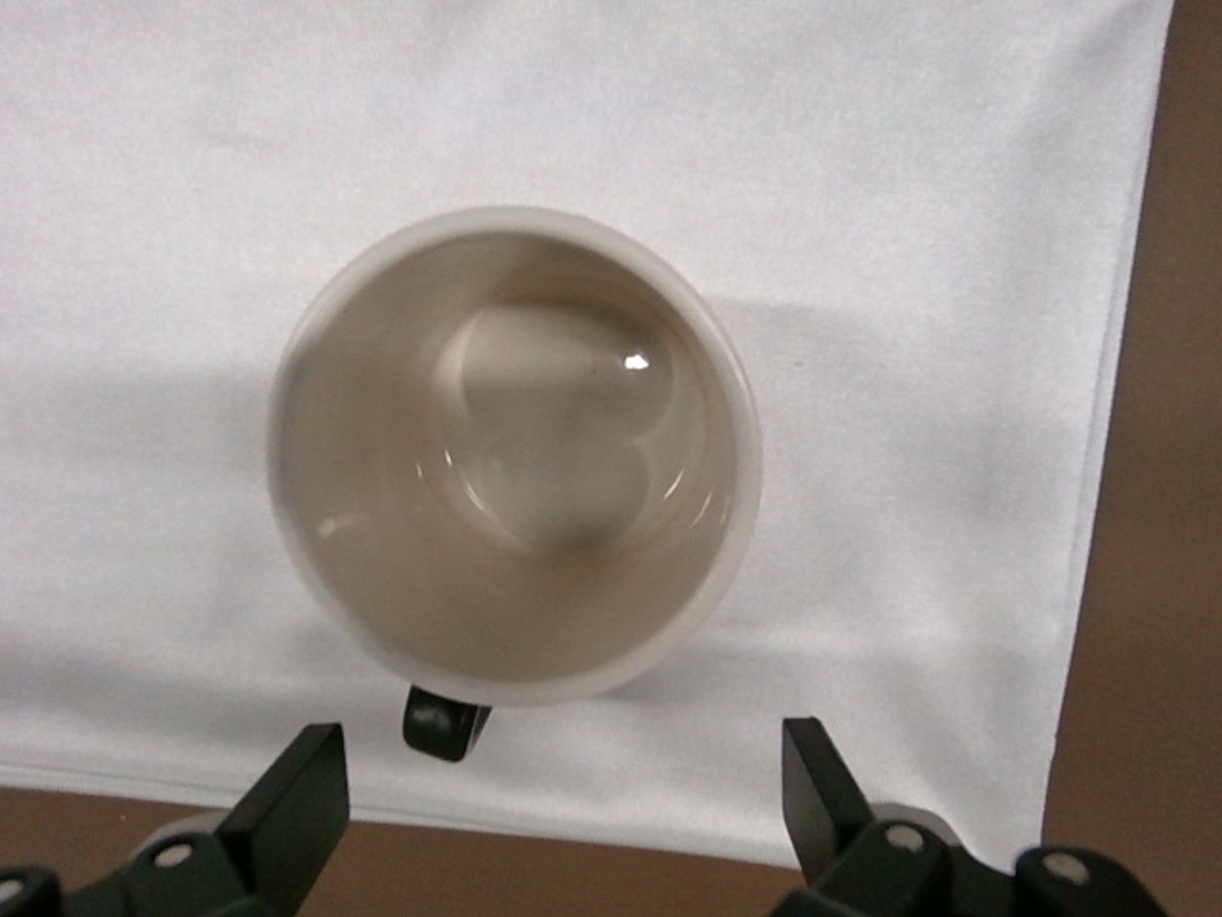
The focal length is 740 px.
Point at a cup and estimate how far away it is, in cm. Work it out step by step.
Position in the image: (516, 444)
Edge pixels: (402, 232), (626, 681)
Span in the image = √((626 - 402)² + (681 - 232)²) = 502 px
Actual span ≈ 13.7 cm
Depth = focal length · actual span / span in the image = 740 · 13.7 / 502 = 20.2 cm
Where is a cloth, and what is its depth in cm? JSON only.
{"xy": [892, 190], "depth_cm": 20.4}
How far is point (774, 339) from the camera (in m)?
0.21
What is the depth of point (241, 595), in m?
0.23
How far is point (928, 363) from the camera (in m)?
0.21
